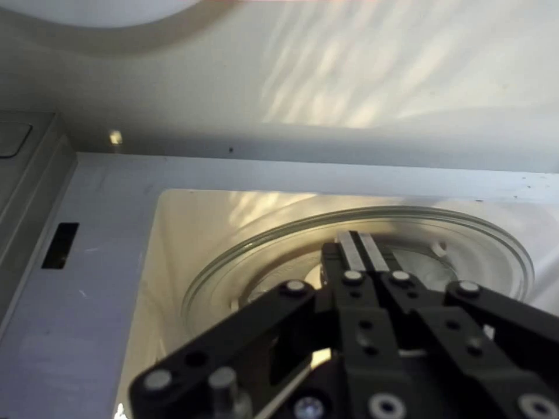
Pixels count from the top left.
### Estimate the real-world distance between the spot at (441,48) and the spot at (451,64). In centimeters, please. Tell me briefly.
1.4 centimeters

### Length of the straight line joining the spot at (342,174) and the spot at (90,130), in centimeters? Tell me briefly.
15.6 centimeters or so.

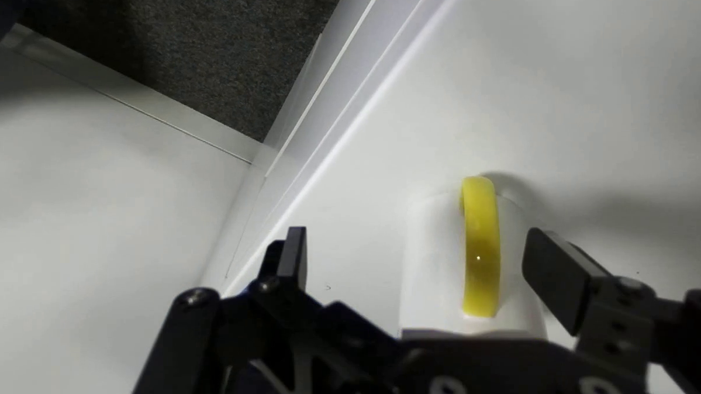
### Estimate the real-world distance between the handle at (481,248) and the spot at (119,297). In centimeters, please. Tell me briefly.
116.0 centimeters

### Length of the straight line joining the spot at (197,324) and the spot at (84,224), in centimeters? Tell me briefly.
124.2 centimeters or so.

